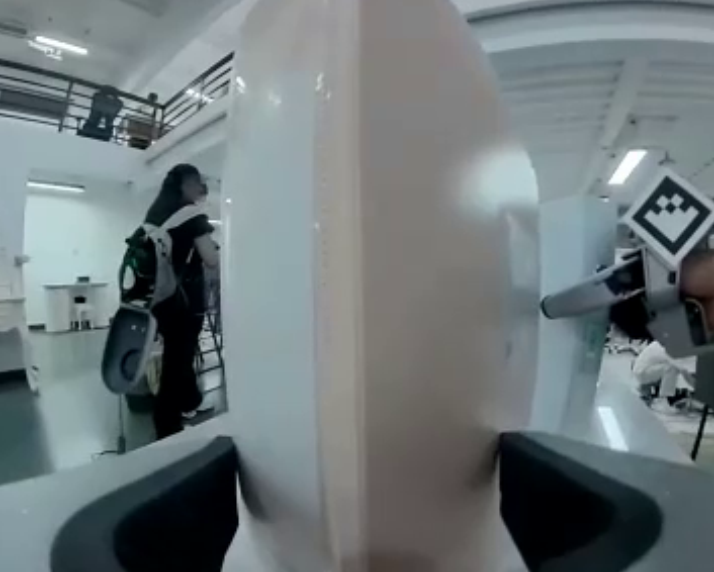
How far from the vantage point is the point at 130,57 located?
4920 millimetres

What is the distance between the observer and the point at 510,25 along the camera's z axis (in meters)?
1.57

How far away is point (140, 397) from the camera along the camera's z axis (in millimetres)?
1822

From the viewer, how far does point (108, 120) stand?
3671 millimetres

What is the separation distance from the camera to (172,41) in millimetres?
4333

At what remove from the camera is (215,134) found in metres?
3.13
